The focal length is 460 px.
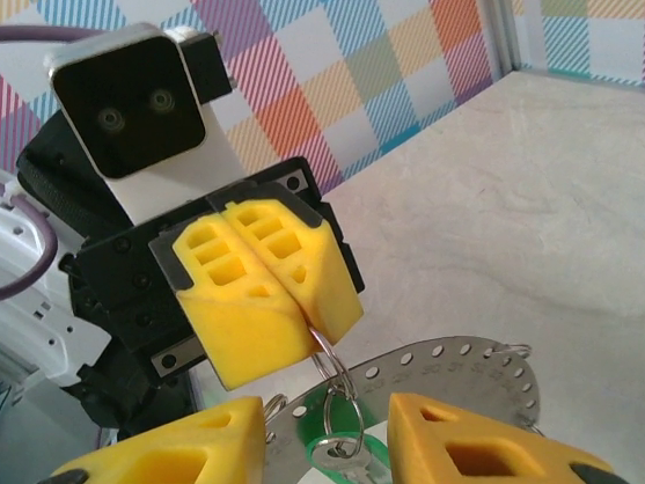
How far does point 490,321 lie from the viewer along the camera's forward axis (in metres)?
0.46

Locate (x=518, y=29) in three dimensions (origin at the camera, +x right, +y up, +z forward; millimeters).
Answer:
(346, 375, 807)

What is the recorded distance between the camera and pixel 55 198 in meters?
0.23

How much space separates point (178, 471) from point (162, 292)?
111mm

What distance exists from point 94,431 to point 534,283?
0.57 m

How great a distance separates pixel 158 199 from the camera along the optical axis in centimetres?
17.8

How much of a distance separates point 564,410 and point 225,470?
0.38 meters

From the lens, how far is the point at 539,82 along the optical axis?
0.75 meters

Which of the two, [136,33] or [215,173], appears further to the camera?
[215,173]

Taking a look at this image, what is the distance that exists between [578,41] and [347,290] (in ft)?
2.52

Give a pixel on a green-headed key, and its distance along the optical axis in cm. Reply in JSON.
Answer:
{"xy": [341, 447], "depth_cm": 13.8}

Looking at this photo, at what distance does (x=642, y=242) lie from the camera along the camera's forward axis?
450 mm

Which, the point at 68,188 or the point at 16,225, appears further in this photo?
the point at 16,225

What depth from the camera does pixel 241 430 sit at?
75 millimetres

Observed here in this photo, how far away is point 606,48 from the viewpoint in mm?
675

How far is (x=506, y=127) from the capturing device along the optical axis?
2.277 ft

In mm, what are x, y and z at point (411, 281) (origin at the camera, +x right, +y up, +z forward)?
(106, -48, 540)

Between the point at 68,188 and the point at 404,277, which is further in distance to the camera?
the point at 404,277
